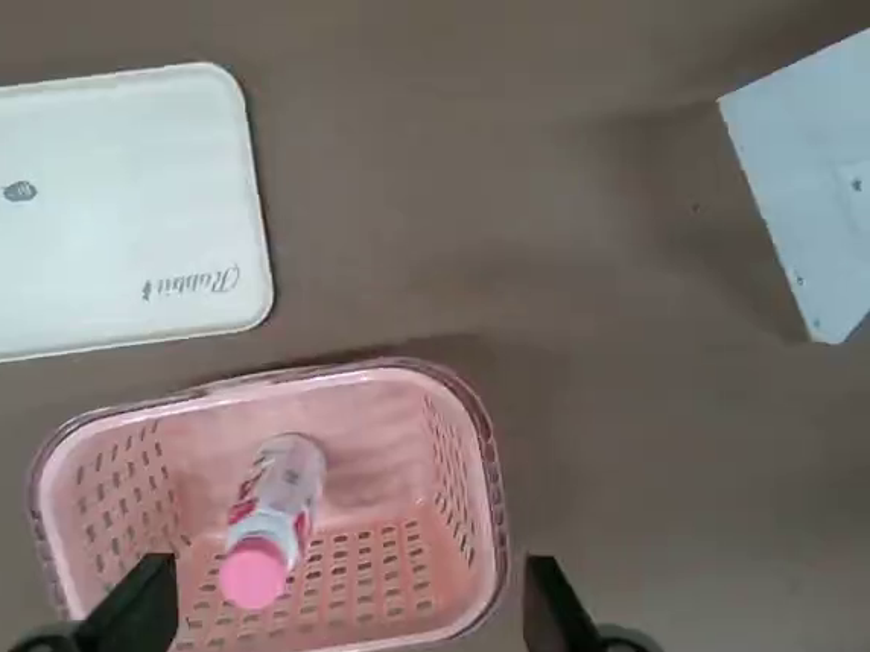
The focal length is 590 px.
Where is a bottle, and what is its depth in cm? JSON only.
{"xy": [269, 517], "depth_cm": 38.0}
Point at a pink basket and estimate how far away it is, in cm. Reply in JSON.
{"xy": [402, 569], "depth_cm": 47.5}
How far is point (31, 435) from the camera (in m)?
0.535
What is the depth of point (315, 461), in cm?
50.5
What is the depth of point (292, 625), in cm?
43.3
